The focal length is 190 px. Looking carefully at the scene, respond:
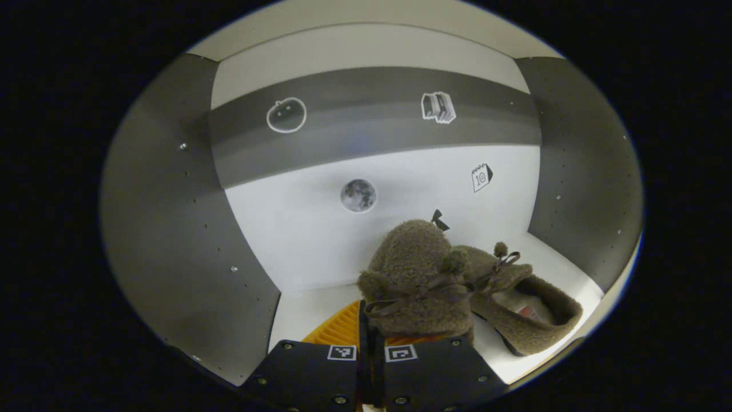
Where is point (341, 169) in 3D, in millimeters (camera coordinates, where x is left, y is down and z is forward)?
(27, -48, 185)

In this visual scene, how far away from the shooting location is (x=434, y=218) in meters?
0.228

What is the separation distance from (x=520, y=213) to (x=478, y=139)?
18.7 cm

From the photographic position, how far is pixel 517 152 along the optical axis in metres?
0.197

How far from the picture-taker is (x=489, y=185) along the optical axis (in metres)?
0.216

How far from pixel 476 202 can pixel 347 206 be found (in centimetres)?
17.7

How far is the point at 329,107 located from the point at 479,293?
0.263 m

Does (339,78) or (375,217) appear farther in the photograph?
(375,217)

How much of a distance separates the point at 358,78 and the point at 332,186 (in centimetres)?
13.7

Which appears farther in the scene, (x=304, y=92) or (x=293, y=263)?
(x=293, y=263)

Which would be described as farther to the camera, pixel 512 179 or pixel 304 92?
pixel 512 179

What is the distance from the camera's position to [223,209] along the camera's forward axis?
0.541ft

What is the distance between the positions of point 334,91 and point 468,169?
0.188 metres

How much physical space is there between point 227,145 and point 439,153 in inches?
9.60

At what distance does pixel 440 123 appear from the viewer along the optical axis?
0.173 metres

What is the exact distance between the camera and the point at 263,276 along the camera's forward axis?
217 millimetres

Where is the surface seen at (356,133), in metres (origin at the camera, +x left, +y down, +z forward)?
(0.011, -0.088, 0.170)

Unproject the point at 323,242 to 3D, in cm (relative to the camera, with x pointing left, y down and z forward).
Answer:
(5.5, 4.6, 22.1)

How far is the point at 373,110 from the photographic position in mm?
160

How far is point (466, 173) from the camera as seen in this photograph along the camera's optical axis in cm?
20.5

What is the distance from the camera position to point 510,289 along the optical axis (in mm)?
118
